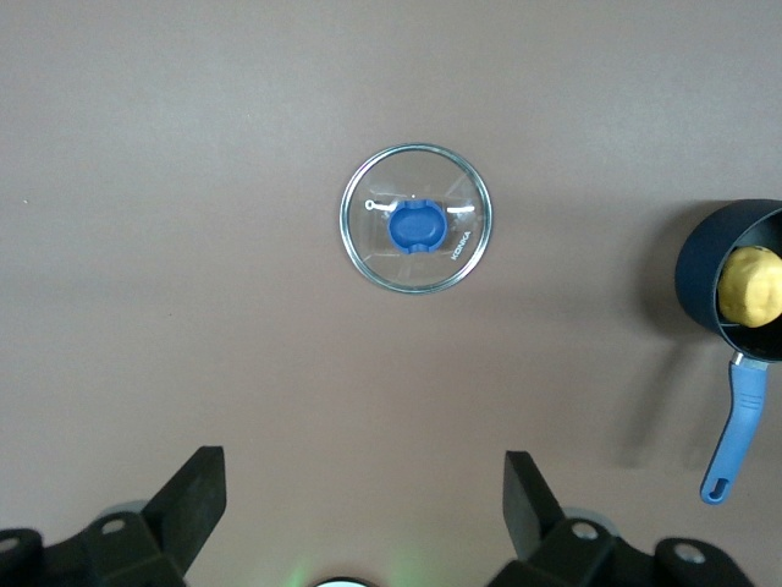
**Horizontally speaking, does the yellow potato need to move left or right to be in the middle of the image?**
left

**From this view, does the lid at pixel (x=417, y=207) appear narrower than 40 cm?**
yes

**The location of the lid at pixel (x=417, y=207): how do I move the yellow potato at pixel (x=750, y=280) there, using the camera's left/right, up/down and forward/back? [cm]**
left by 35.1 cm; up by 7.5 cm; back by 0.3 cm

